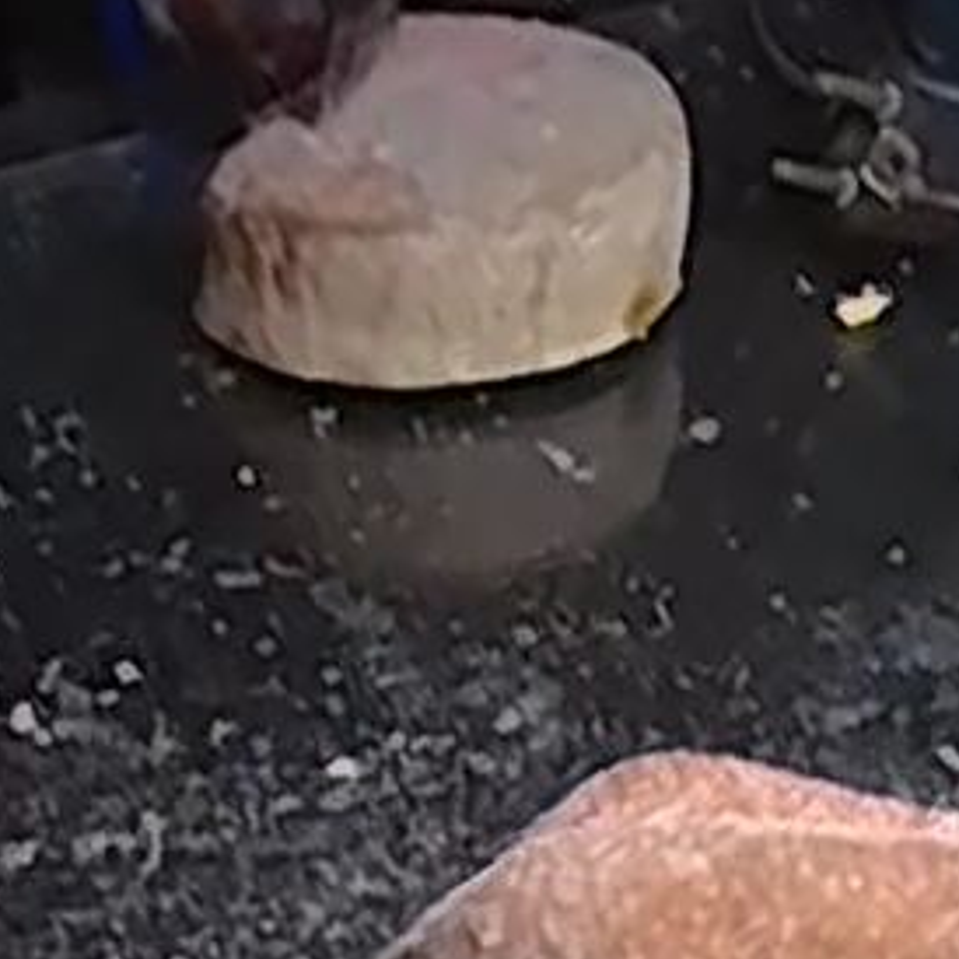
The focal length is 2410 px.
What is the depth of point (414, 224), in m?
0.42
